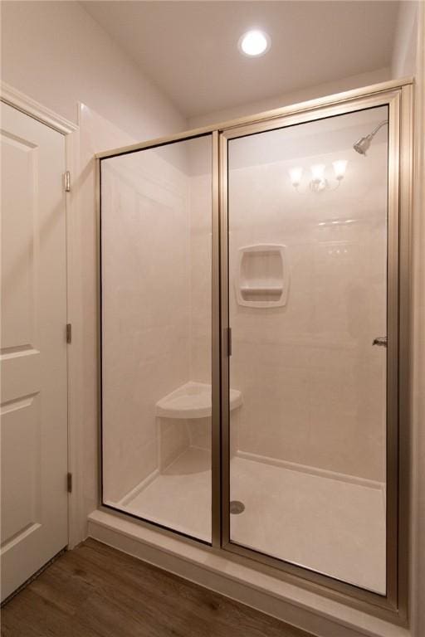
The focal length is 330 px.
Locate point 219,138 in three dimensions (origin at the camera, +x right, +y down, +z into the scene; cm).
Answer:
(3, -82, 151)

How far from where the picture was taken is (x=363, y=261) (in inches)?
81.2

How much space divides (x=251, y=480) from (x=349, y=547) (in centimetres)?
61

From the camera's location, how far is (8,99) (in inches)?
52.7

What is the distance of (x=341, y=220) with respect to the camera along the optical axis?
2109 mm

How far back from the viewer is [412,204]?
46.9 inches

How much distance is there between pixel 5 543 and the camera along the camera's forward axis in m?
1.38

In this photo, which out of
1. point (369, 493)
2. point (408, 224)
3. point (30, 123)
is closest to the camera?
point (408, 224)

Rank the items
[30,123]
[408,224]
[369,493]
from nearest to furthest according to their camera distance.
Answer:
[408,224], [30,123], [369,493]

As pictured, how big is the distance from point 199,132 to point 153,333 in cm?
123

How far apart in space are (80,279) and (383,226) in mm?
1560

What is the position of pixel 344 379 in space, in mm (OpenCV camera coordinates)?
(860, 396, 2148)

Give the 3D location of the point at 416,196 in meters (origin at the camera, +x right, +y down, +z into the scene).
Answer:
(0.72, -0.43, 1.16)

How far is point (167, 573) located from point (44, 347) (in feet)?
3.93

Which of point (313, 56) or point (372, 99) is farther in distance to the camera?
point (313, 56)

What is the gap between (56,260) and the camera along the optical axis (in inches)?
62.6

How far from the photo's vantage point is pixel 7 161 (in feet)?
4.43

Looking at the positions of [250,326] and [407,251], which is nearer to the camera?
[407,251]

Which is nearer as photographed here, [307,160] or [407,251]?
[407,251]

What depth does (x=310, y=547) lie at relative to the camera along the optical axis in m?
1.59

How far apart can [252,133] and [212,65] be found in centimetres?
107

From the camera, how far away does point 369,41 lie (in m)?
1.93

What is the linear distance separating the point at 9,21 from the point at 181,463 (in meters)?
2.47
